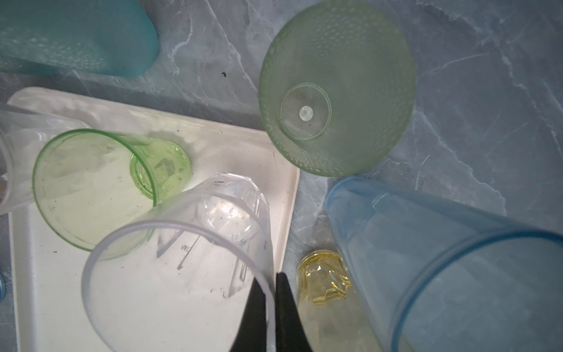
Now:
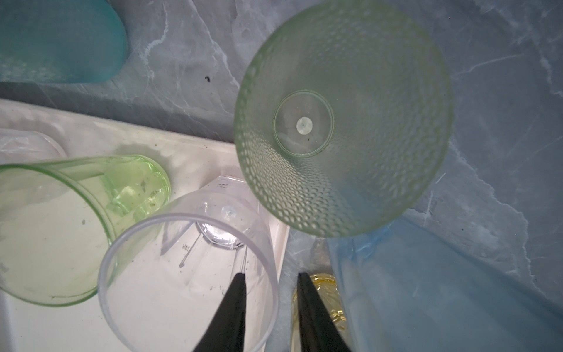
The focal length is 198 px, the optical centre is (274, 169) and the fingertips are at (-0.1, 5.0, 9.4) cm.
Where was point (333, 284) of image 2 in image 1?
[334, 256]
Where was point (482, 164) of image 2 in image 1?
[460, 147]
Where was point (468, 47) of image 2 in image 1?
[441, 48]
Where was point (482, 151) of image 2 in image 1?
[460, 136]
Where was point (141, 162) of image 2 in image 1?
[168, 144]
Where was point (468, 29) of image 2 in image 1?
[440, 33]
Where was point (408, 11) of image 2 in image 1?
[382, 10]
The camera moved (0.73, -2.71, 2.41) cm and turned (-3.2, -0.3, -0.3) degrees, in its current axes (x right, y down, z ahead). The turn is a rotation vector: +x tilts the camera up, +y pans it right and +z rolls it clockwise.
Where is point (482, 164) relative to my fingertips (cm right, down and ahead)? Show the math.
Match in image 1: (460, 147)
Lens distortion: small
Corrected for the turn = (460, 147) rotated by (3.2, 0.3, 0.3) degrees = (464, 137)
Parallax in y = 137 - 164 = -27 px
Pixels from centre = 137 - 169 = -32 px
Depth = (focal length · move down - pixels from centre · move ahead) / parallax = (198 · (-2.71) - (-32) · 2.41) / (-27) = (-536.58 - (-77.12)) / (-27) = -459.46 / (-27) = 17.0 cm
Right of the camera = (x - centre x) · depth / focal length = (482 - 274) · 17.0 / 198 = 17.9 cm
Down from the camera = (y - centre y) · depth / focal length = (164 - 169) · 17.0 / 198 = -0.4 cm
From the fingertips = (right, down, depth) - fingertips = (17.9, -0.4, 17.0) - (-0.1, 5.0, 9.4) = (18.0, -5.4, 7.6) cm
If I closed now, would that point be between the fingertips? no
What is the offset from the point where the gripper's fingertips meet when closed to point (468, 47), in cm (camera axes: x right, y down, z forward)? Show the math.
Match in image 1: (441, 48)
Lens distortion: small
Corrected for the turn = (441, 48) rotated by (3.2, 0.3, 0.3) degrees = (450, 33)
Parallax in x = 450 - 468 = -18 px
Pixels from centre = 450 - 274 = 176 px
Depth = (focal length · move right - pixels from centre · move ahead) / parallax = (198 · 0.73 - 176 · 2.41) / (-18) = (144.54 - 424.16) / (-18) = -279.62 / (-18) = 15.5 cm
Right of the camera ≈ 15.3 cm
Down from the camera ≈ -9.0 cm
From the fingertips = (right, down, depth) - fingertips = (15.3, -9.0, 15.5) - (-0.1, 5.0, 9.4) = (15.4, -14.0, 6.1) cm
If I closed now, would that point be between the fingertips? no
